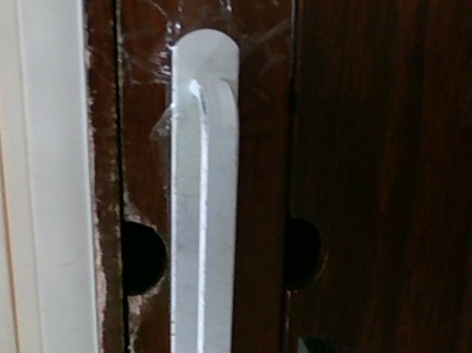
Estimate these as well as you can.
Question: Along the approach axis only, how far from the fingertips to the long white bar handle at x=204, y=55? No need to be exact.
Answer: About 4in.

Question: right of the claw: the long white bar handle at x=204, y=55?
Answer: Yes.

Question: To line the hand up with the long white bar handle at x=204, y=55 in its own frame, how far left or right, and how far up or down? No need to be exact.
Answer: 1in to the right, 3in up.

